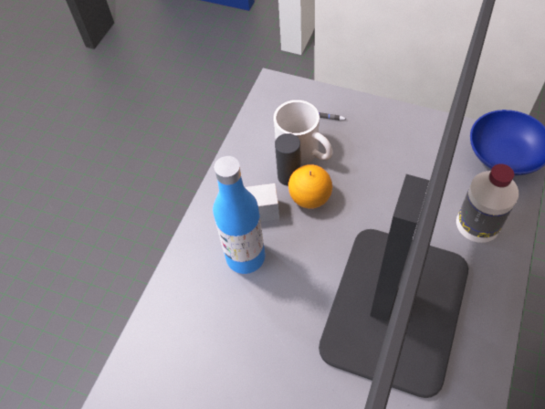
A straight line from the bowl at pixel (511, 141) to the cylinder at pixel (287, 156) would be 388 mm long.
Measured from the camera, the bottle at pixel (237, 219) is 744 mm away.
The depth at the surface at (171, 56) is 2107 mm.
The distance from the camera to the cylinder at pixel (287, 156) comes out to 880 mm.
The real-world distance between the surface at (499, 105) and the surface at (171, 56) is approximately 1193 mm.
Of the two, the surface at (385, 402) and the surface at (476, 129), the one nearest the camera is the surface at (385, 402).
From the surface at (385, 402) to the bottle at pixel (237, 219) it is 449 mm.
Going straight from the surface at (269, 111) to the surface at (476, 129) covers 352 mm.
